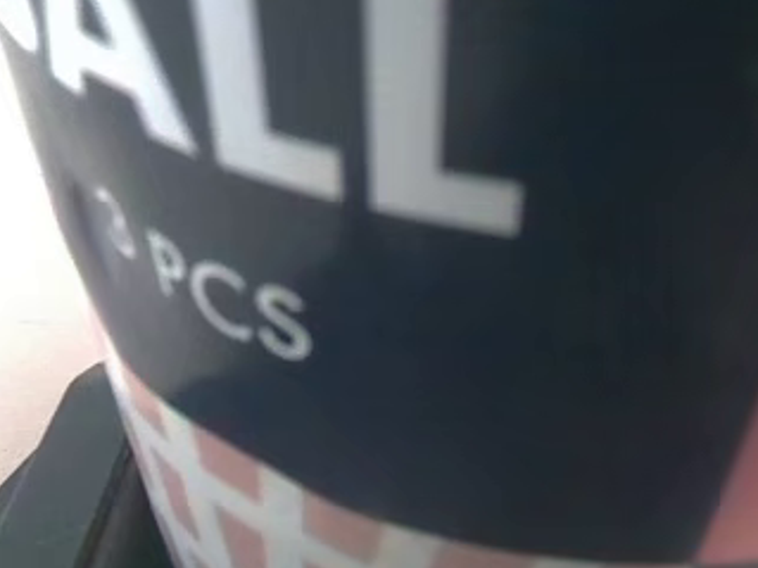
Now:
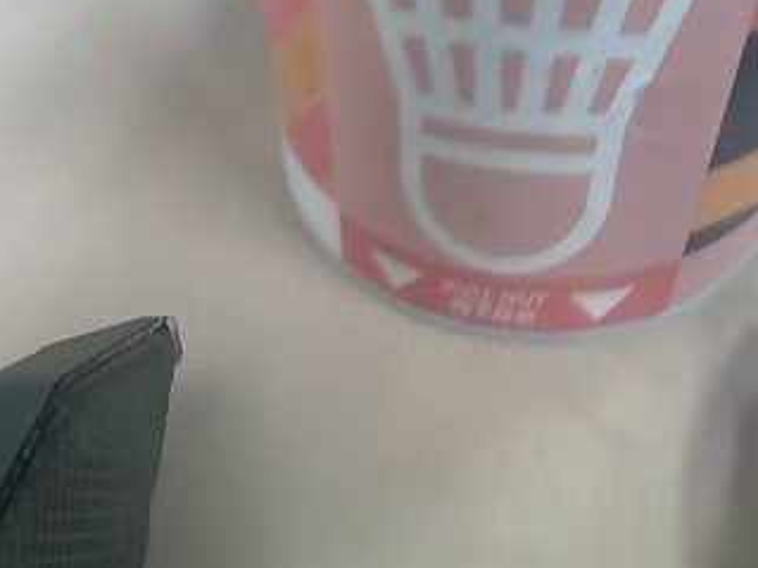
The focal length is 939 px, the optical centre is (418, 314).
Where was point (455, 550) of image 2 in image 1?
out of view
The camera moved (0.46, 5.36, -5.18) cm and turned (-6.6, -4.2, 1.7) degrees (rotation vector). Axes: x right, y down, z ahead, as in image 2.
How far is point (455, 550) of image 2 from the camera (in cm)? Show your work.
Match in image 1: out of view, so can't triangulate
Depth ~ 9.4 cm
